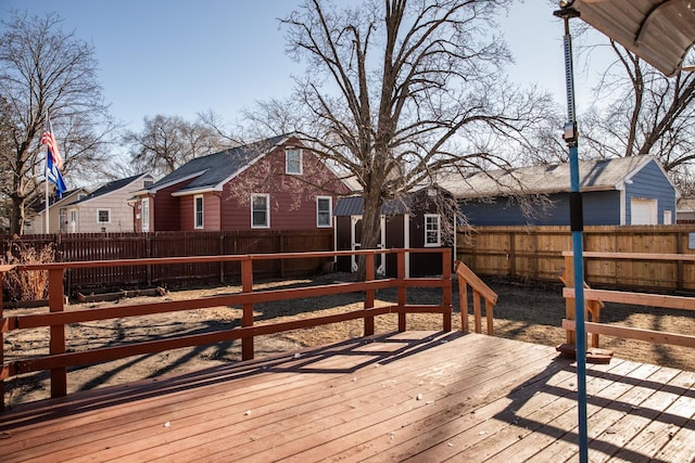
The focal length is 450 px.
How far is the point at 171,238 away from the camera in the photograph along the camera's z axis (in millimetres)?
13617

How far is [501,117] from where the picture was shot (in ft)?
37.4

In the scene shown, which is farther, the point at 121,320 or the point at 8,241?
the point at 8,241

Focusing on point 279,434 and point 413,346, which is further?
point 413,346

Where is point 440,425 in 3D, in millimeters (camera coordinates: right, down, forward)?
(616, 1289, 2965)

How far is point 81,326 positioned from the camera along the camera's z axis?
802 centimetres

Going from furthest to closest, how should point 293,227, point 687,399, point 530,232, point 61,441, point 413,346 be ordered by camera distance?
point 293,227, point 530,232, point 413,346, point 687,399, point 61,441

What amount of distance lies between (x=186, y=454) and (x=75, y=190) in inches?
1641

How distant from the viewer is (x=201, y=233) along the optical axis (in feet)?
46.7

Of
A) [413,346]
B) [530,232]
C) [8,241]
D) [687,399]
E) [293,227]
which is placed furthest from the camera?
[293,227]

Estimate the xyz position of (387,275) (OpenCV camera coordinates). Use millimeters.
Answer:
(1313, 1475, 14812)

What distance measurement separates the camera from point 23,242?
11.0 meters

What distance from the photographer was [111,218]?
31.3 m

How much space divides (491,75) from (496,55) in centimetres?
63

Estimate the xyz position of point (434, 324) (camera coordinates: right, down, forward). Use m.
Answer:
(1.60, 1.71, 8.16)

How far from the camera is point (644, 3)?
8.03 ft

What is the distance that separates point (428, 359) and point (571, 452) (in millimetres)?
1992

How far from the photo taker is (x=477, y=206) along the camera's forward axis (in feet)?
55.9

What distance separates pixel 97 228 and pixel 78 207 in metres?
1.77

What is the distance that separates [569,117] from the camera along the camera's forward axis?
2090mm

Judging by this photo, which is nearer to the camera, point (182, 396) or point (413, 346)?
point (182, 396)

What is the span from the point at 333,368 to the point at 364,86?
10.8 meters

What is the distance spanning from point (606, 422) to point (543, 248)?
34.3ft
